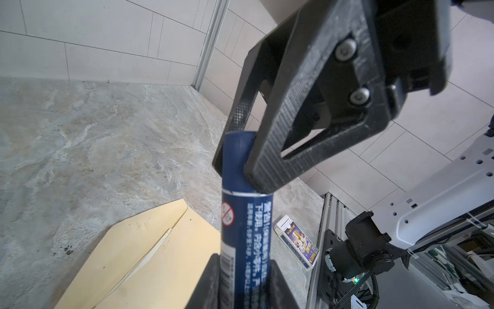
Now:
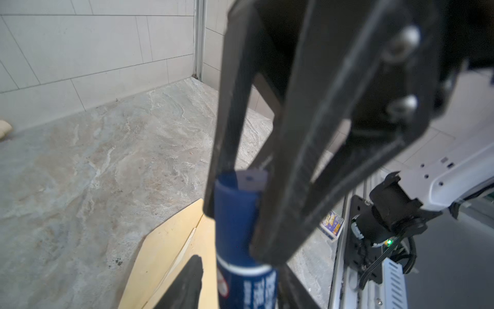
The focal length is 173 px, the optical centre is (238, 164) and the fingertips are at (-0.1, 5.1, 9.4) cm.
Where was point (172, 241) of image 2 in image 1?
[142, 237]
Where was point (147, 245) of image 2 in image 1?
[111, 236]
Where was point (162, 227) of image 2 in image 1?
[133, 219]
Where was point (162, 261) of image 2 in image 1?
[126, 258]
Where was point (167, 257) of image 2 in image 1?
[133, 255]
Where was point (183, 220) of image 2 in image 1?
[159, 217]
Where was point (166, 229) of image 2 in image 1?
[138, 222]
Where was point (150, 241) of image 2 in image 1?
[115, 232]
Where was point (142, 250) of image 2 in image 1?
[103, 241]
